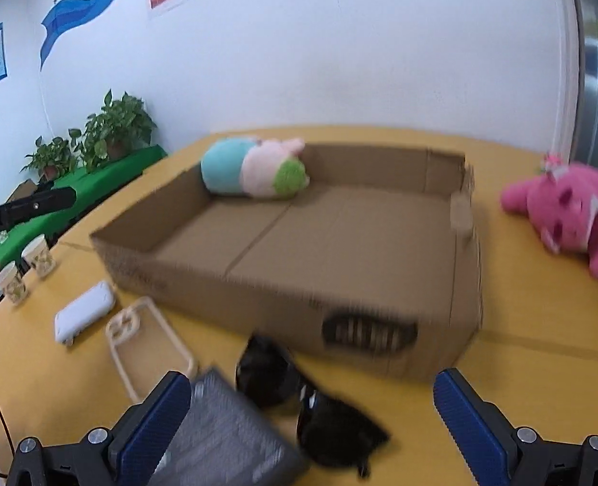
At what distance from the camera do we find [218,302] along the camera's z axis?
247 mm

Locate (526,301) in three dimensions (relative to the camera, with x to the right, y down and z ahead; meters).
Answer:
(0.252, 0.055, 0.252)

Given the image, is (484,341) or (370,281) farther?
(370,281)

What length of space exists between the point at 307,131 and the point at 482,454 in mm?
961

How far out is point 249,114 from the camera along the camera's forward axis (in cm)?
106.4

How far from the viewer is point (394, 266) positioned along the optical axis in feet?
1.043

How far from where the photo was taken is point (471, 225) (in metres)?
0.254

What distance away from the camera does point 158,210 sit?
1.405 feet

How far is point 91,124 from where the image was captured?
1095mm

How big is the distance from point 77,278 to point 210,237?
0.280 meters

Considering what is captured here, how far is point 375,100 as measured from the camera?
86.1cm

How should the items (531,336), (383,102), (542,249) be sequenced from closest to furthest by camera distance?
(531,336) → (542,249) → (383,102)

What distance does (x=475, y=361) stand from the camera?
0.210 m

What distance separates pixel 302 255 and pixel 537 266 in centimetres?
31.1

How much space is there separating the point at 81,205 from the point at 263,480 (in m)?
1.257

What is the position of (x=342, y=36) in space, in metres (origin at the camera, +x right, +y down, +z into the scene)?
(0.128, -0.671, 0.770)

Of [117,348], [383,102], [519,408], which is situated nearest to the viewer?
[519,408]

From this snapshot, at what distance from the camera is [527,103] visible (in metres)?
0.631

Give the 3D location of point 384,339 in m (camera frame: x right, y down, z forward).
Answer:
(0.058, 0.064, 0.185)

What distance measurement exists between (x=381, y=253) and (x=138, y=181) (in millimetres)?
783

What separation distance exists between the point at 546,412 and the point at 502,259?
20.9 centimetres

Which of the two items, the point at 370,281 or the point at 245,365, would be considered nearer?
the point at 245,365

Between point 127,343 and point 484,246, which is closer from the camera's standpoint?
point 127,343
